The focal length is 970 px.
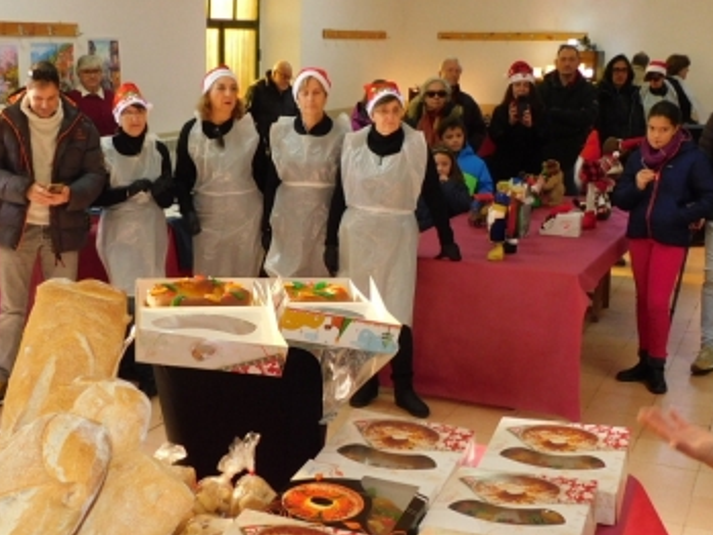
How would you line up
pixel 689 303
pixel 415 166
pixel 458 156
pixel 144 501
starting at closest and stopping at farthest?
pixel 144 501
pixel 415 166
pixel 458 156
pixel 689 303

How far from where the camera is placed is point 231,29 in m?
9.32

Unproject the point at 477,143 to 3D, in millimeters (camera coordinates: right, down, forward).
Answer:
(923, -956, 7666)

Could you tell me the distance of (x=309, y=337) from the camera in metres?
2.20

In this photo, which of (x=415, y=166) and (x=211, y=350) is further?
(x=415, y=166)

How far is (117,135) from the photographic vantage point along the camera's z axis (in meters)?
4.75

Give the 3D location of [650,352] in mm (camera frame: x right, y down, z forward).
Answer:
(1501, 438, 5123)

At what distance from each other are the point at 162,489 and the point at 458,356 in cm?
379

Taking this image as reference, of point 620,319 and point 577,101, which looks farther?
point 577,101

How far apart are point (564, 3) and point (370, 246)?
790cm

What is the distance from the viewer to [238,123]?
4688mm

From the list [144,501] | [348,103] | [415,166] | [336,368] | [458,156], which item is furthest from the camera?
[348,103]

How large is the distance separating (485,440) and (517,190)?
4.60 feet

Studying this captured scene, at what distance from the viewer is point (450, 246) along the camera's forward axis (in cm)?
444

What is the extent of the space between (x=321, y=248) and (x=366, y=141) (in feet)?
2.24

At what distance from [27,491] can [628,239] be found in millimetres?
4605

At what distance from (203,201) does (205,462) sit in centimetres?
232

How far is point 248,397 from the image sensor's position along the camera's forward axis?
8.21ft

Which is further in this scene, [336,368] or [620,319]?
[620,319]

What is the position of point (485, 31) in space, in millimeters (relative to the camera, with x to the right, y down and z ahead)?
(1506, -2791, 11750)

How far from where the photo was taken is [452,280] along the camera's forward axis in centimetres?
447

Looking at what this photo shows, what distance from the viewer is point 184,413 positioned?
2.56 m

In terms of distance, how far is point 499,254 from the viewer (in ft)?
14.7
